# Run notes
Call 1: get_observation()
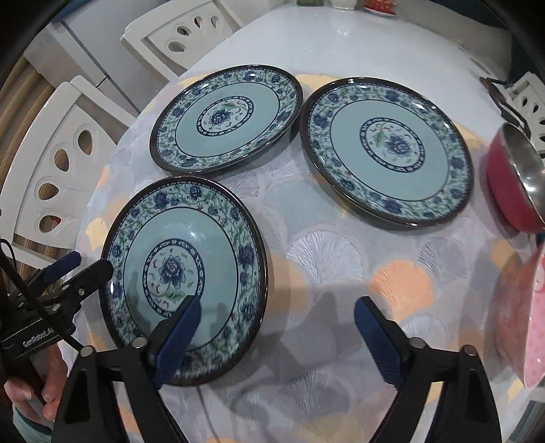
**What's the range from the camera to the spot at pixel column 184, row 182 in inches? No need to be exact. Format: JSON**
{"estimate_in": 6}

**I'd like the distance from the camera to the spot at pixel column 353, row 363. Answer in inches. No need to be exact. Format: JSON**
{"estimate_in": 4}

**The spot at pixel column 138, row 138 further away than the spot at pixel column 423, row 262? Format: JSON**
{"estimate": true}

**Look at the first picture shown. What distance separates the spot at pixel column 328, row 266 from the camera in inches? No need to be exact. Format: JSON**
{"estimate_in": 5}

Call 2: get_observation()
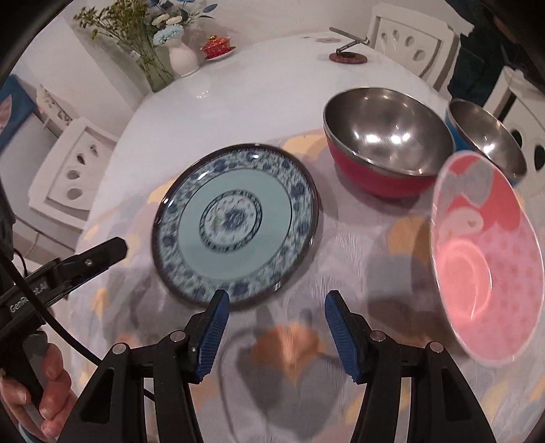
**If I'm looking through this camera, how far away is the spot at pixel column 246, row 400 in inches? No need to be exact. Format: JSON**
{"estimate_in": 5}

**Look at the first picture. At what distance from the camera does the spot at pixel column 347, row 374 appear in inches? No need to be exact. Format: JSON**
{"estimate_in": 4}

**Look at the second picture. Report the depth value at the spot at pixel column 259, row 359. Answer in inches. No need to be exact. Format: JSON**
{"estimate_in": 6}

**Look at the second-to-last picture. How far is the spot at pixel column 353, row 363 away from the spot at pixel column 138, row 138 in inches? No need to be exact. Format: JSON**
{"estimate_in": 13}

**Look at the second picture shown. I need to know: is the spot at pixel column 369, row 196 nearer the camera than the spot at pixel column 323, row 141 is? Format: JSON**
{"estimate": true}

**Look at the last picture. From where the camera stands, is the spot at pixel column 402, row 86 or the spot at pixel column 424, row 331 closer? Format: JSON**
{"estimate": "spot at pixel column 424, row 331"}

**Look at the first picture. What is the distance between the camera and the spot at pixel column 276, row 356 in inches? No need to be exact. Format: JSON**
{"estimate_in": 5}

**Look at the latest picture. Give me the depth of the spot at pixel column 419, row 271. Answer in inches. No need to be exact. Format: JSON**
{"estimate_in": 5}

